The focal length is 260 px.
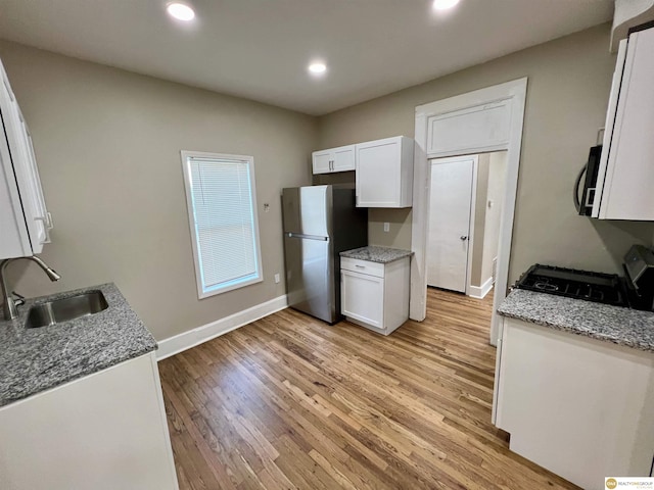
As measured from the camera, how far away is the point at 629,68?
3.62ft

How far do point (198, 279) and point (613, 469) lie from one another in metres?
3.22

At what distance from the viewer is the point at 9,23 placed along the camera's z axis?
5.22ft

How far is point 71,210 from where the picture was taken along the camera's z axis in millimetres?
2051

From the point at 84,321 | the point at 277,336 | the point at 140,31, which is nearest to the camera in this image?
the point at 84,321

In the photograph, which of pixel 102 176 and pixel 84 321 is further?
pixel 102 176

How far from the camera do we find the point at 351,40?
6.22 ft

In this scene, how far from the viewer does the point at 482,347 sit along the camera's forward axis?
261 centimetres

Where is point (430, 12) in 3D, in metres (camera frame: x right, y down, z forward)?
(0.64, -1.43, 1.62)

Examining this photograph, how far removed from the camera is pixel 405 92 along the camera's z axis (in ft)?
9.23

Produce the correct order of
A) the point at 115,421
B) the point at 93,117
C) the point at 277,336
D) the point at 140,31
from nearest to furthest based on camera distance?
the point at 115,421
the point at 140,31
the point at 93,117
the point at 277,336

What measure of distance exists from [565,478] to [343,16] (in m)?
2.91

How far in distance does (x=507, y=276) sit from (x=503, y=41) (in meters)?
1.87

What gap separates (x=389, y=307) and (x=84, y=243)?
281cm

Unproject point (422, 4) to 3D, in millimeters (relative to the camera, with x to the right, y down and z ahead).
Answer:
(560, -1411, 1550)

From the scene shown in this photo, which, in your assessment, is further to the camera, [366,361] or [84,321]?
[366,361]

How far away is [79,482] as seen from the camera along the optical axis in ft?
3.36

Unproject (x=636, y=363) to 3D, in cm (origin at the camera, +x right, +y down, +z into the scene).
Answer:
(135, 52, 115)

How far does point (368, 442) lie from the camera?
1.66 meters

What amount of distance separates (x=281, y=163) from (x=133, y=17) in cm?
193

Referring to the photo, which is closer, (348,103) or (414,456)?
(414,456)

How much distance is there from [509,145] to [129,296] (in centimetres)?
357

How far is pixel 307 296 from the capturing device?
11.1 feet
